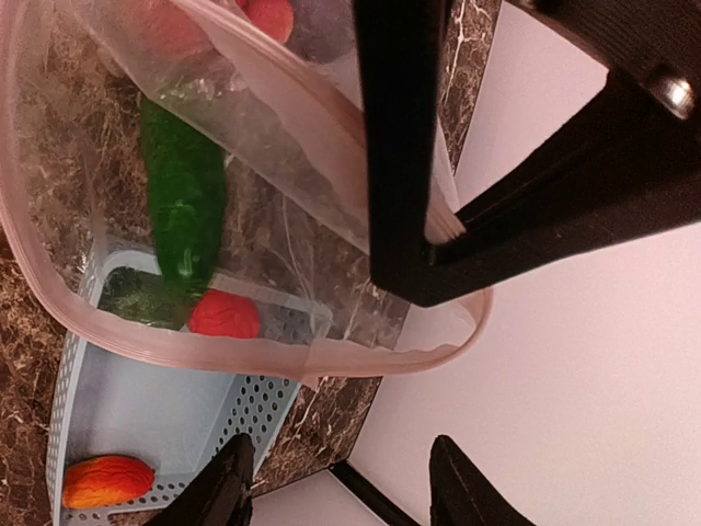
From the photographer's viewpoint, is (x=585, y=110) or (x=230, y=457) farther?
(x=230, y=457)

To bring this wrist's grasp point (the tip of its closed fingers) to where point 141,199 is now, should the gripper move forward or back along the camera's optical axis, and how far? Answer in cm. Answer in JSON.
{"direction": "forward", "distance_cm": 16.6}

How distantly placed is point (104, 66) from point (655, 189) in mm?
292

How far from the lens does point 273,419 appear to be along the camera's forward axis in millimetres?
347

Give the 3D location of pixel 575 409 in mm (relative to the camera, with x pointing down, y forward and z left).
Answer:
(207, 435, -335)

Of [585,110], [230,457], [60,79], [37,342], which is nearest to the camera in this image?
[585,110]

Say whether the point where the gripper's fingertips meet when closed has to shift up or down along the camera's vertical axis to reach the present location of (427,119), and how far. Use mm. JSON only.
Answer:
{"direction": "up", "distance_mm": 69}

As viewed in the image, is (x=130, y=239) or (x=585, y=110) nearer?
(x=585, y=110)

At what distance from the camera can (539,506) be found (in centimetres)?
45.0

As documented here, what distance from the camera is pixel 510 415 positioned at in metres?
0.501

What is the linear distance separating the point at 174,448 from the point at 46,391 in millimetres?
169

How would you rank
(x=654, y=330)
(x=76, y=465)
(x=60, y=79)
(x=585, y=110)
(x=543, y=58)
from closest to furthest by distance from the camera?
(x=585, y=110) < (x=60, y=79) < (x=76, y=465) < (x=654, y=330) < (x=543, y=58)

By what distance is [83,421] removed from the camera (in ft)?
0.901

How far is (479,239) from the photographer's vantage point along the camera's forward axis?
0.204 feet

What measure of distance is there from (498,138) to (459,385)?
0.394m

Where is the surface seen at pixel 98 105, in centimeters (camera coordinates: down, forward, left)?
(-11.0, 20.9, 16.9)

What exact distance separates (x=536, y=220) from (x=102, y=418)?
38.3 centimetres

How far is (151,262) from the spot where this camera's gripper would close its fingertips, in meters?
0.166

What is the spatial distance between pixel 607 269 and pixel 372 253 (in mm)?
498

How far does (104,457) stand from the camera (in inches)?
11.54

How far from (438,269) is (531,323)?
0.505 meters

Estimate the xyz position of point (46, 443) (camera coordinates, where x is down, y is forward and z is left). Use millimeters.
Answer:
(173, 255, 282)

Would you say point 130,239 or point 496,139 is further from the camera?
point 496,139

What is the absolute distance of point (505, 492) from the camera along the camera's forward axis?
49.2 centimetres

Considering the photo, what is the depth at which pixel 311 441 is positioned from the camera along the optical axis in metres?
0.559

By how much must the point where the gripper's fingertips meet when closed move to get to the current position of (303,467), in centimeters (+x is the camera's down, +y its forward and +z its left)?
(29.6, 48.4, 6.2)

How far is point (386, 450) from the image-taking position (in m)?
0.654
